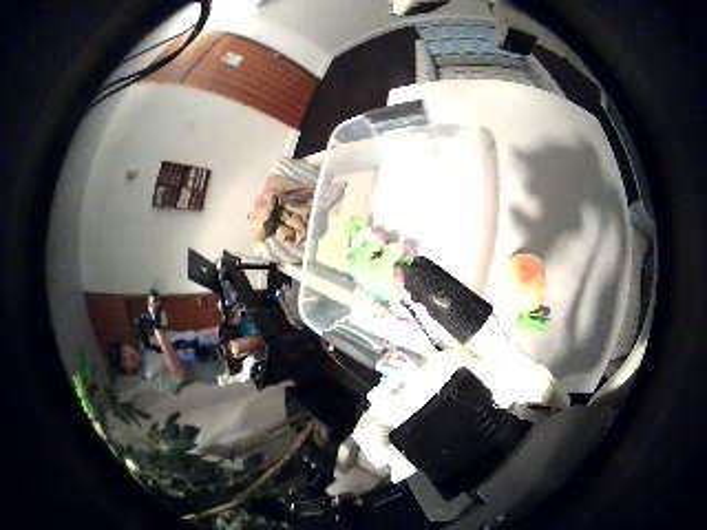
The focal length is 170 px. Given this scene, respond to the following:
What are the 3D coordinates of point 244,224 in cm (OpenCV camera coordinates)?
(-149.2, -51.4, 207.9)

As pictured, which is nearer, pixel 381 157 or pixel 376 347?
pixel 376 347

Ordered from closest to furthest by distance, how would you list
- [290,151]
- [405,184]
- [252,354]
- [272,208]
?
1. [405,184]
2. [252,354]
3. [272,208]
4. [290,151]

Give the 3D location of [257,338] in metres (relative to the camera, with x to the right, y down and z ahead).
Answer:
(-0.429, 0.364, 0.666)

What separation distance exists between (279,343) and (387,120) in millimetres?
891

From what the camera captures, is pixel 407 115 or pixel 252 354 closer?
pixel 407 115

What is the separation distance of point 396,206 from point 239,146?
2468mm

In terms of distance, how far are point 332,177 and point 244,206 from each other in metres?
2.267

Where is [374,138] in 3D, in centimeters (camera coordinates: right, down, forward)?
(5.6, -28.0, 32.5)

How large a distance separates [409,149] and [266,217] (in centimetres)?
73.2

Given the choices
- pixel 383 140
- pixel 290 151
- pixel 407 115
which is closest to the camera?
pixel 407 115

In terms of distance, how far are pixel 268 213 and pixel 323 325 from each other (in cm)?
69.8

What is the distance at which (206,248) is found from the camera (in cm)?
176.7

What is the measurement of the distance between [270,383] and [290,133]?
3.073 m

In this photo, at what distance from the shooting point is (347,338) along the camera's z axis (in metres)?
0.290

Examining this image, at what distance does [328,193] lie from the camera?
349mm

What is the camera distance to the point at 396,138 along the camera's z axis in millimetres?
303

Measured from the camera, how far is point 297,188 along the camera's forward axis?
898 mm

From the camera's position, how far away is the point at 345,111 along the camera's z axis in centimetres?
161.0

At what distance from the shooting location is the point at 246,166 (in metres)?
1.854

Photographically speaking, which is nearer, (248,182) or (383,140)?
(383,140)

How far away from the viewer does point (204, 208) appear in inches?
63.76

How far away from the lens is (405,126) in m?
0.262
